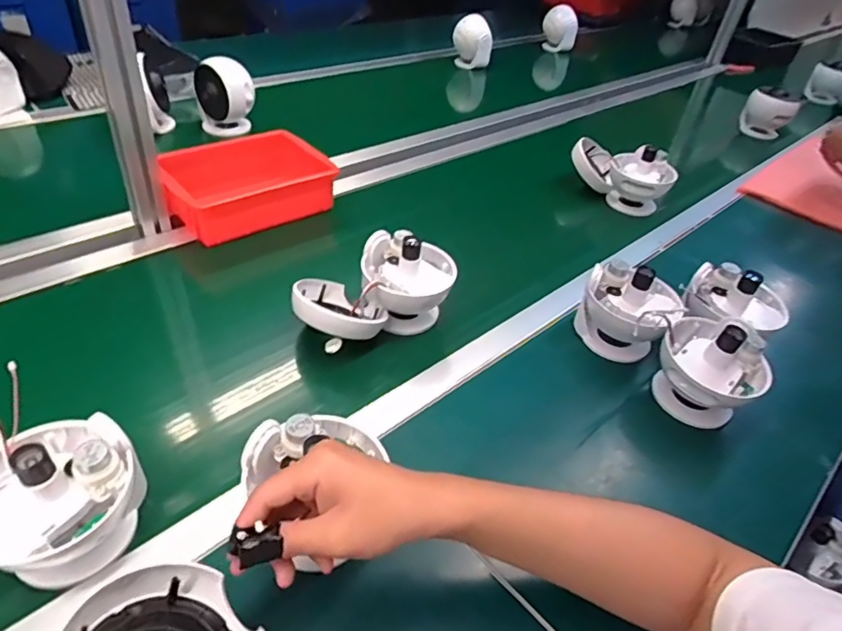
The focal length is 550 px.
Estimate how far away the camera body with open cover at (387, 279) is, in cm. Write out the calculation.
Edges: (292, 286), (453, 285)
Real size ≈ 20.5 cm
Size in pixels = sqrt((453 - 292)^2 + (286 - 285)^2) = 161 px
Distance from the camera = focal length * real size / size in pixels = 550 * 20.5 / 161 = 70.0 cm
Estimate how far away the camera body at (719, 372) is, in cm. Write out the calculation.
Edges: (651, 381), (772, 381)
Real size ≈ 14.5 cm
Size in pixels = 772 - 651 = 121 px
Distance from the camera = focal length * real size / size in pixels = 550 * 14.5 / 121 = 65.9 cm
